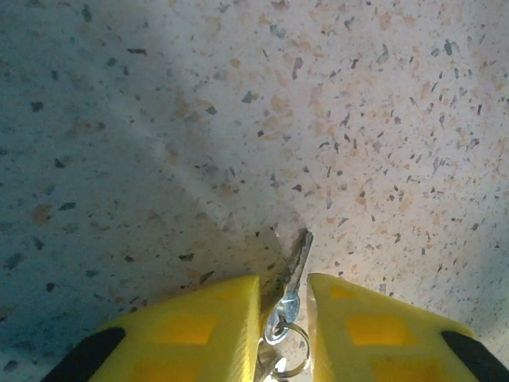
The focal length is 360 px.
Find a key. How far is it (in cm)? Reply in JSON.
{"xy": [284, 312], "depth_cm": 9.9}
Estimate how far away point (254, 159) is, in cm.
8.3
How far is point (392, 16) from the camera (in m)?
0.094
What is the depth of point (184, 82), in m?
0.071
